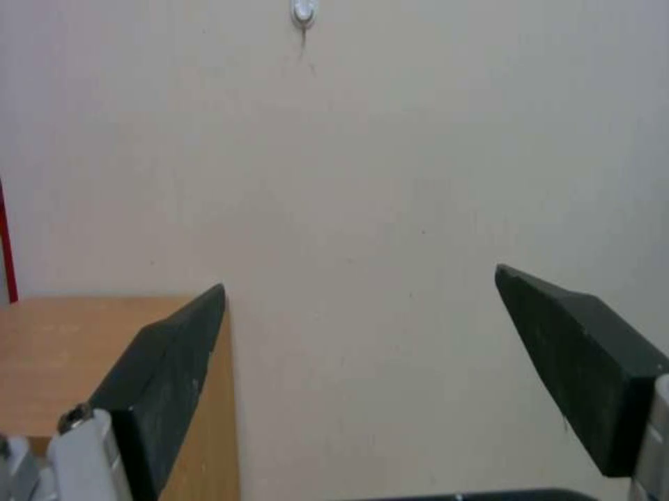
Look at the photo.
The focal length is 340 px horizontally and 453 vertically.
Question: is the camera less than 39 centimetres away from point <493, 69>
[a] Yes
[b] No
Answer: [b]

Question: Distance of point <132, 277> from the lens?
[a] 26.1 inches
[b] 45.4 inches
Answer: [a]

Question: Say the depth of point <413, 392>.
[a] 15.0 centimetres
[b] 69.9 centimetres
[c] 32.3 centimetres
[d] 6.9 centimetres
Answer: [b]

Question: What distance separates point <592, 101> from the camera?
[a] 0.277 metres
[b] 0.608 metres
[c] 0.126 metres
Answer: [b]

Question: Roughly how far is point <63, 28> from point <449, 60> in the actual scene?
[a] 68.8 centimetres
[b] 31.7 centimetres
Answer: [a]

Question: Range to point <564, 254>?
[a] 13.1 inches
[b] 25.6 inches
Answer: [b]

